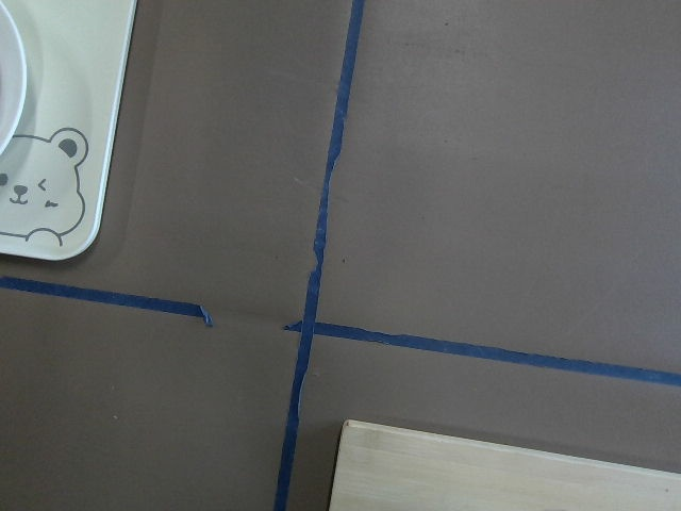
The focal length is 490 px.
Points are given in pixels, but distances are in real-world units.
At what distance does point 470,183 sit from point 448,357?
144mm

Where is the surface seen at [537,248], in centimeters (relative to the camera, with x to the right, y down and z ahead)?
(16.1, -0.4, 40.4)

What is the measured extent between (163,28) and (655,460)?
1.775 ft

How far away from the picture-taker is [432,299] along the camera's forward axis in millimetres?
402

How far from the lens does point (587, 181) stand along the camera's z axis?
1.334ft

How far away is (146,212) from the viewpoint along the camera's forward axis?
0.409m

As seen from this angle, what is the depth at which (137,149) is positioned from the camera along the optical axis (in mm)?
413

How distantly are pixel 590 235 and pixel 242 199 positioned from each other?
0.288 metres

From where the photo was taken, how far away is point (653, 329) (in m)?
0.399

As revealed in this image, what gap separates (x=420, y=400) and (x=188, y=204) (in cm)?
24.9

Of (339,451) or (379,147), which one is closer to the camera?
(339,451)

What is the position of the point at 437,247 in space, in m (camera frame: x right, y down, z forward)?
(0.079, -0.005, 0.405)

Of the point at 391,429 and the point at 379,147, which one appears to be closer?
the point at 391,429

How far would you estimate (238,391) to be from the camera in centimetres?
39.9

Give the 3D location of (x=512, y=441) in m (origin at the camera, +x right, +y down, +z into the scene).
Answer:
(0.137, 0.150, 0.394)

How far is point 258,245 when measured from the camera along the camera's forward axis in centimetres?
40.7

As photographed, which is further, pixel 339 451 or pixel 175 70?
pixel 175 70

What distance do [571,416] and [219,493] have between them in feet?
0.949

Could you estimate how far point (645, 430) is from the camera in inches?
15.50

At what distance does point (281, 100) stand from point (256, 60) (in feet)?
0.135

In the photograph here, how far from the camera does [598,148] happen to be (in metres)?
0.408
